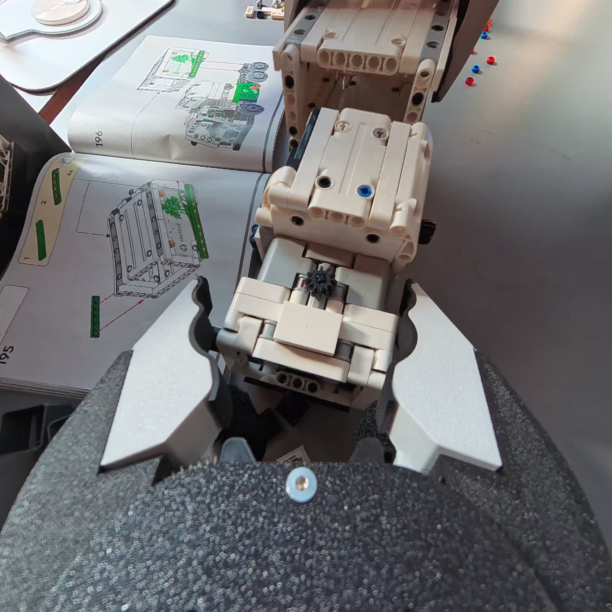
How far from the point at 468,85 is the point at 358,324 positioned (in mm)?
325

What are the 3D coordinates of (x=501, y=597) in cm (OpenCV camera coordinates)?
(2.9, 4.3, 3.8)

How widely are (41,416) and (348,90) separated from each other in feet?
0.874

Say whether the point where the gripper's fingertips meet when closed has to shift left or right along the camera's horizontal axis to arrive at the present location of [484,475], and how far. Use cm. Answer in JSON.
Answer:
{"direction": "right", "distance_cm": 3.8}

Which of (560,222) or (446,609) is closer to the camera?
(446,609)

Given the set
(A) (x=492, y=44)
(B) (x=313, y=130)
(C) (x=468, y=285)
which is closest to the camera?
(B) (x=313, y=130)

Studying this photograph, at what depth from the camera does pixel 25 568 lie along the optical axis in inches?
1.68

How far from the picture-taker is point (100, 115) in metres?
0.223

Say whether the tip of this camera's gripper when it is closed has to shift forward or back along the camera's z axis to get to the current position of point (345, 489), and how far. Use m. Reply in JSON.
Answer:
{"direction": "back", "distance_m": 0.104}

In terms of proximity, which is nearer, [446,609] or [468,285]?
[446,609]

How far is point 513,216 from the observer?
0.702ft

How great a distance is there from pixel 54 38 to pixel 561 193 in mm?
543

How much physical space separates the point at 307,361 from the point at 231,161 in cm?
19.6

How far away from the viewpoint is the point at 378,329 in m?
0.106

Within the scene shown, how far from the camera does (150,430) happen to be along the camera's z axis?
63mm

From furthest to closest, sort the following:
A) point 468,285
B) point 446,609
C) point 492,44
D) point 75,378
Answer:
point 492,44 > point 468,285 > point 75,378 > point 446,609

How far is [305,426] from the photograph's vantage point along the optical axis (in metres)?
0.160

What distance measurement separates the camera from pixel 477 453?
5.9 centimetres

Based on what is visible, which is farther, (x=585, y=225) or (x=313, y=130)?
(x=585, y=225)

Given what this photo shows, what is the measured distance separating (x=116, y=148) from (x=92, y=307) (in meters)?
0.143

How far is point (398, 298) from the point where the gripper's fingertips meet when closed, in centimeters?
7.7

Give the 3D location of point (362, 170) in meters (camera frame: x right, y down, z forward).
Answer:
(0.023, -0.055, 0.105)

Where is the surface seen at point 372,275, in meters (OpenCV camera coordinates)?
(0.030, -0.014, 0.116)

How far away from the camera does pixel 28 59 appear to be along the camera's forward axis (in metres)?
0.274

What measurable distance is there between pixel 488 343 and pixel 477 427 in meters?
0.142

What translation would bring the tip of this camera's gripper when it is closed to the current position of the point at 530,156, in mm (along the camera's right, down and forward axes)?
(206, -123, 83)

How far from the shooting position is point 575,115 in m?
0.254
